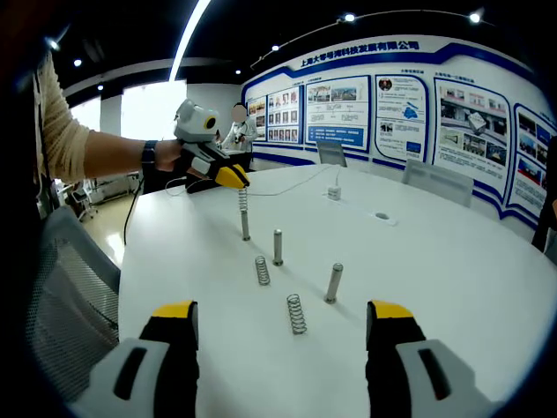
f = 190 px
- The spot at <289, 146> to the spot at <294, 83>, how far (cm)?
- 120.3 cm.
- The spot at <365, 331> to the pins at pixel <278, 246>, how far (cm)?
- 16.8 cm.
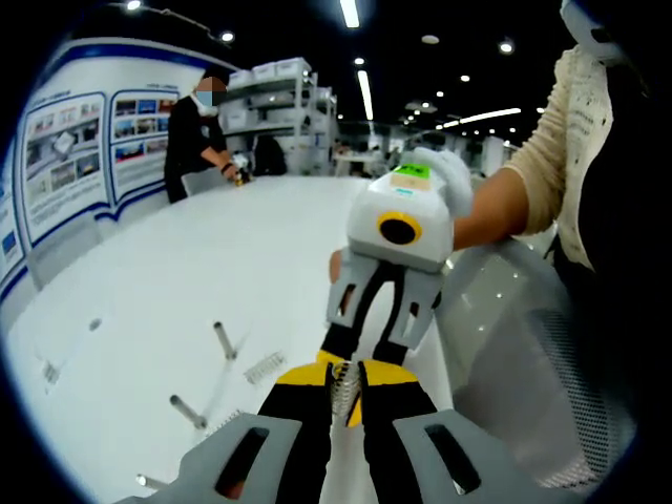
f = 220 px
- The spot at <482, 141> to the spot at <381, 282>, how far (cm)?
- 675.8 cm.
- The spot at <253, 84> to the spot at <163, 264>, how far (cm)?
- 233.9 cm.
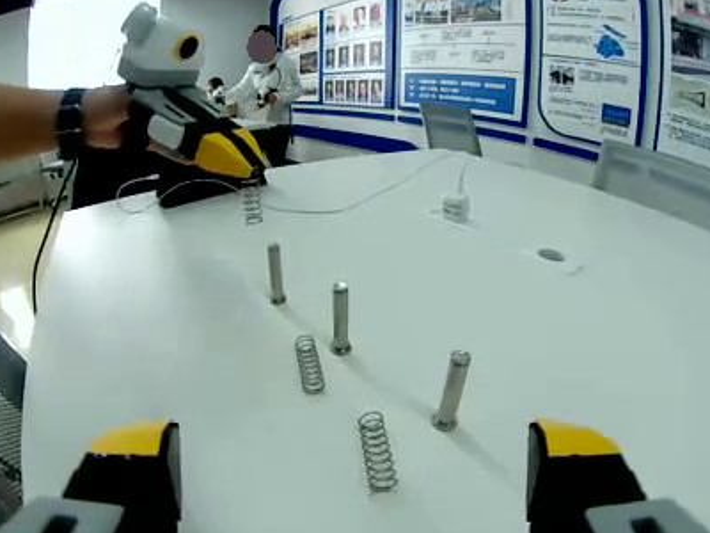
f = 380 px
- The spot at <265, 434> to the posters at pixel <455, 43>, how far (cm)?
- 270.5 cm.
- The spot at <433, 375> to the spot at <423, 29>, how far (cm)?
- 284.9 cm.
